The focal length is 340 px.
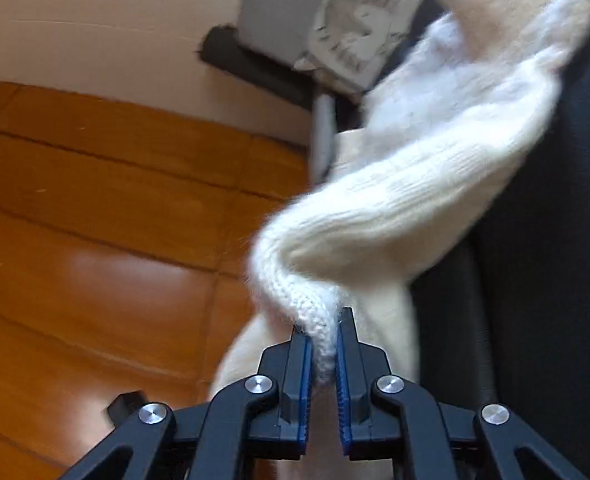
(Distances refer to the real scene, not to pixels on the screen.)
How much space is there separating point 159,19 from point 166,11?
4.4 cm

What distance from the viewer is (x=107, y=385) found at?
2.826 feet

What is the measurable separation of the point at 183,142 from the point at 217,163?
0.648ft

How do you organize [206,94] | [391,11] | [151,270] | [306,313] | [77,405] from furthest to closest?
[206,94], [151,270], [77,405], [391,11], [306,313]

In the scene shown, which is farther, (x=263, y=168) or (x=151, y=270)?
(x=263, y=168)

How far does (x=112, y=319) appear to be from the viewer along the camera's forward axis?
0.974 metres

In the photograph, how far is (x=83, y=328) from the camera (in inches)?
36.18

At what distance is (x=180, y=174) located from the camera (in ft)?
4.430

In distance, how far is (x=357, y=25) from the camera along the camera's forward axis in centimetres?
72.4

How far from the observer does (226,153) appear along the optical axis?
149.6 cm

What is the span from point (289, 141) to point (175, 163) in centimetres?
57.3

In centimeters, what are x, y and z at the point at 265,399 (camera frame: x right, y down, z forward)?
(-0.8, 3.9, 7.7)

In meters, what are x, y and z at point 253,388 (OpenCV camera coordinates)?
(-0.011, 0.037, 0.079)

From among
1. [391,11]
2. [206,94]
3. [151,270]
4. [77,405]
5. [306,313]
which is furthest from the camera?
[206,94]

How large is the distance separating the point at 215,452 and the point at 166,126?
161.5cm

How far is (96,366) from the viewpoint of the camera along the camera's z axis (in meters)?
0.879

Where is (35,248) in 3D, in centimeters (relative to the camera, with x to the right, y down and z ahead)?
(-94.6, 4.8, 96.8)

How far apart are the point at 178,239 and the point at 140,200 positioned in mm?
228

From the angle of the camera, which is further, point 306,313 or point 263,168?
point 263,168

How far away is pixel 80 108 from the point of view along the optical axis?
1325 mm

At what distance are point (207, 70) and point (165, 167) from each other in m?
0.452

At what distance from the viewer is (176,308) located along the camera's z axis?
42.41 inches

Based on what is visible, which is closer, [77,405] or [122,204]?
[77,405]
